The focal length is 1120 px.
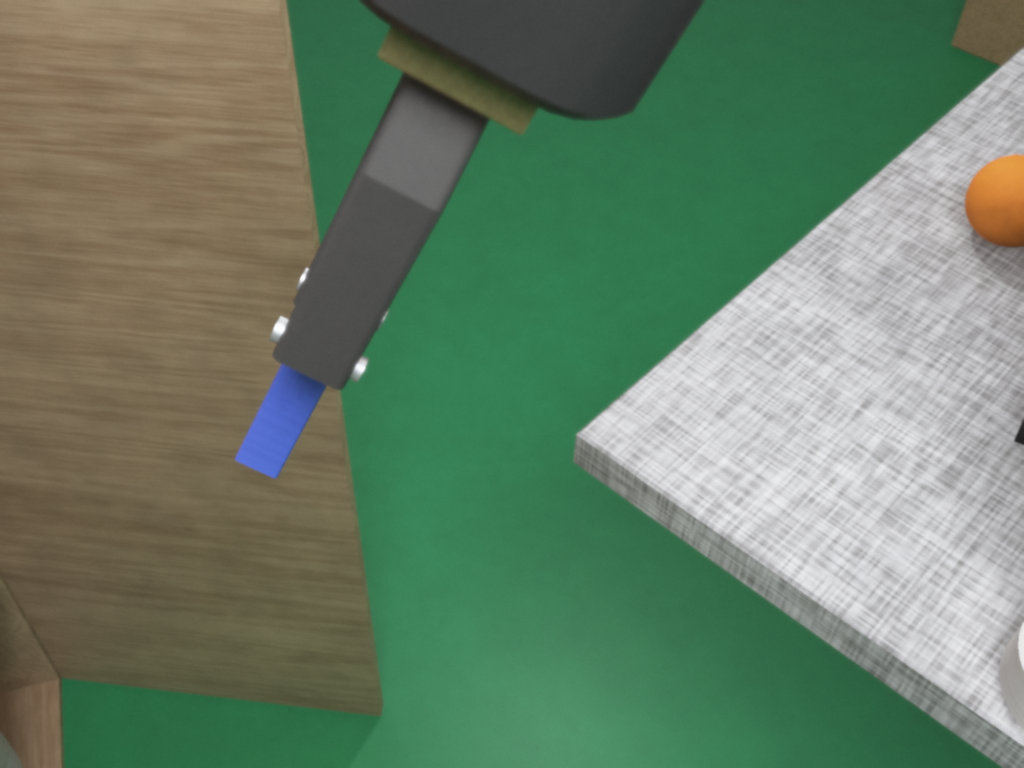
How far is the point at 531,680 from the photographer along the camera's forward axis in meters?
1.301

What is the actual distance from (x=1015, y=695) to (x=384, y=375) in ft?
3.857

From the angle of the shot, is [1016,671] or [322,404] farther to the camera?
[322,404]

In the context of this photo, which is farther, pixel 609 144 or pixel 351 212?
pixel 609 144

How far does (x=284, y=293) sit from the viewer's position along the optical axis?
786 mm

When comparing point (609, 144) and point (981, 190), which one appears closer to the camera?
point (981, 190)

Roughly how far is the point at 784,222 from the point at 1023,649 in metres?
1.413

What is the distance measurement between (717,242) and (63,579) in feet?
3.750

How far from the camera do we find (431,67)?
0.150 metres

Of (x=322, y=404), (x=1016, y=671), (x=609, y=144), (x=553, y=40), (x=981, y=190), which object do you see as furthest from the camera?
(x=609, y=144)

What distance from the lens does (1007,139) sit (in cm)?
86.5

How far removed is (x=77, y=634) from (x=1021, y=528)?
96.8 centimetres

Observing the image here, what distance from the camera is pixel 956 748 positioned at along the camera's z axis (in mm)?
1256

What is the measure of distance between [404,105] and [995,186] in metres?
0.683

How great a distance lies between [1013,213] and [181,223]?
55.2cm

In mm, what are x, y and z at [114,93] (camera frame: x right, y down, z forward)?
(-240, -176, 677)

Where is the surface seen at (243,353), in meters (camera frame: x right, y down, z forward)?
(-0.201, -0.023, 0.838)

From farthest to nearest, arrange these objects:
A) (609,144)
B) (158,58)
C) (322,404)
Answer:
(609,144), (322,404), (158,58)

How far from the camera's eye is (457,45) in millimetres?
142

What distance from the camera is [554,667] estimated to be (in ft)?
4.308

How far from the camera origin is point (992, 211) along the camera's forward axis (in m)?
0.747

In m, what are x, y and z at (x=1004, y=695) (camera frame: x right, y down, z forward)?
(0.239, 0.151, 0.545)

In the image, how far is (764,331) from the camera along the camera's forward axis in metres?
0.718
